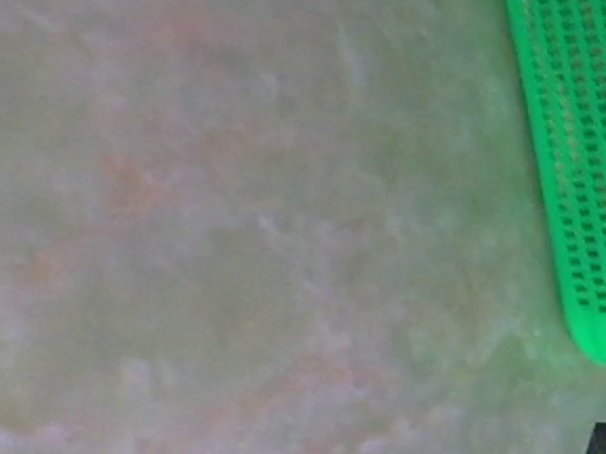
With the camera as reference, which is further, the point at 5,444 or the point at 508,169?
the point at 508,169

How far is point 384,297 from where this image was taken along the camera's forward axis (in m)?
0.398

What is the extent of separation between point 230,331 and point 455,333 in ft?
0.462

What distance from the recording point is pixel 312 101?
0.381 m

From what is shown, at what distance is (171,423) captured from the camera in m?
0.311

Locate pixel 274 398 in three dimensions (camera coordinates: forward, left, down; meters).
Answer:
(0.346, 0.013, 0.069)

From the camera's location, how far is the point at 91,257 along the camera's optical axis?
0.294m

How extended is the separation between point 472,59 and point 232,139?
182 millimetres

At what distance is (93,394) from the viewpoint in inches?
11.41

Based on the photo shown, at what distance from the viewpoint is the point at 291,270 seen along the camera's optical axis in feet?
1.182

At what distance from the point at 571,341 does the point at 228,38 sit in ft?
0.898

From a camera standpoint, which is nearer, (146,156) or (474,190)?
(146,156)

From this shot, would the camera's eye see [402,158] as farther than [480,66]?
No

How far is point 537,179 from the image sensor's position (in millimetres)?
496

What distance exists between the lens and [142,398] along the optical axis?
0.995ft

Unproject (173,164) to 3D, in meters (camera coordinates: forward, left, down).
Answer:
(0.324, 0.051, -0.025)

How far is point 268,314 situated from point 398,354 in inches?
3.17

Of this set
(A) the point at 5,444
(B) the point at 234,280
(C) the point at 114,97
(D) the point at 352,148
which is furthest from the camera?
(D) the point at 352,148

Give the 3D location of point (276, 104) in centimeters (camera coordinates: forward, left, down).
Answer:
(36.6, 1.2, -5.5)

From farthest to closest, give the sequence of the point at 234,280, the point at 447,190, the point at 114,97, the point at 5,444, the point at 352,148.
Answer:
1. the point at 447,190
2. the point at 352,148
3. the point at 234,280
4. the point at 114,97
5. the point at 5,444

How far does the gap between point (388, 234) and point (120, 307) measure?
151 mm

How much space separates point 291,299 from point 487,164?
0.533 feet

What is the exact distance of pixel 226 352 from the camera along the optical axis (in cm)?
33.1
